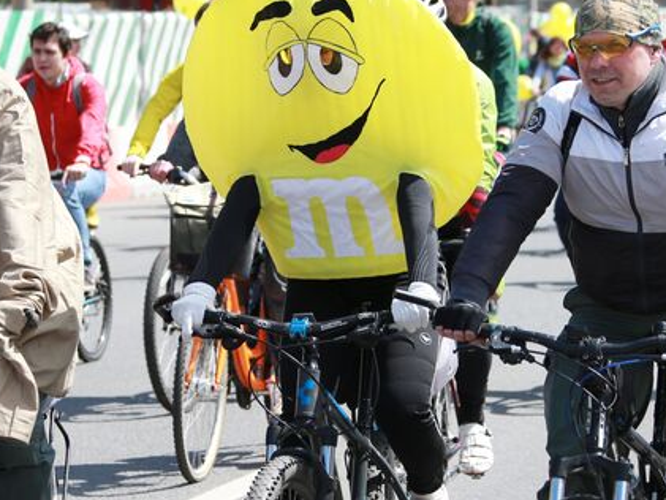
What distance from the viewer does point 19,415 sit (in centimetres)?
497

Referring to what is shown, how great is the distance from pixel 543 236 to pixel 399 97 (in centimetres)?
1335

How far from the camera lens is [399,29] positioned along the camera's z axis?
19.0 ft

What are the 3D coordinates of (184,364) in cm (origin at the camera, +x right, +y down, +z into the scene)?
(-59, 45, 842)

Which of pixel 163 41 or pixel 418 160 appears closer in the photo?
pixel 418 160

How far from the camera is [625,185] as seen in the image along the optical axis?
204 inches

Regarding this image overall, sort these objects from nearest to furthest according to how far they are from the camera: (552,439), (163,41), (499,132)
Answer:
(552,439) → (499,132) → (163,41)

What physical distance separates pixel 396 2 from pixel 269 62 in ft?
1.24

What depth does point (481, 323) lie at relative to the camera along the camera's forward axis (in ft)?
15.6

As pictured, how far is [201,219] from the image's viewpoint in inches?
357

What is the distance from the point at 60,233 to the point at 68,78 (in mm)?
5676

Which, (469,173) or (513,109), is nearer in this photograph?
(469,173)

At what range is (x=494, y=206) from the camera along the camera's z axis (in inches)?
204

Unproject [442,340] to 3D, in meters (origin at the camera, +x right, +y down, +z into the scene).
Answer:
(0.31, 0.26, 6.07)

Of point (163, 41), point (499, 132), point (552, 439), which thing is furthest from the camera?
point (163, 41)

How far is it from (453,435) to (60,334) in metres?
2.74

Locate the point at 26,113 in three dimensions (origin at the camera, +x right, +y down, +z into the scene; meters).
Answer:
(-0.76, -0.34, 5.27)

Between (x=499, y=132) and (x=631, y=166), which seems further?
(x=499, y=132)

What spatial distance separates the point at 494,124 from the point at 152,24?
19.5 m

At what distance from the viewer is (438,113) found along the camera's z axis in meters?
5.78

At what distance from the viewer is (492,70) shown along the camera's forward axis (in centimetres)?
1047

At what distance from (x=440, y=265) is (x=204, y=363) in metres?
2.45

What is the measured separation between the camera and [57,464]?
856cm
